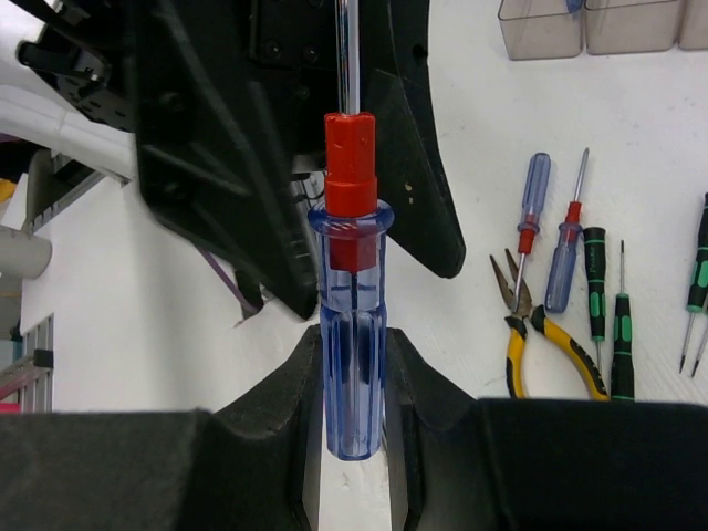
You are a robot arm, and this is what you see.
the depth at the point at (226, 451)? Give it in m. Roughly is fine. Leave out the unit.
0.04
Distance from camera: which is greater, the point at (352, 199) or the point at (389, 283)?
point at (389, 283)
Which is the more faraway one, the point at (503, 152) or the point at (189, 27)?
point at (503, 152)
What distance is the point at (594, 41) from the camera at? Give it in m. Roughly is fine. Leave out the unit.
0.41
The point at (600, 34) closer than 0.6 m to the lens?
Yes
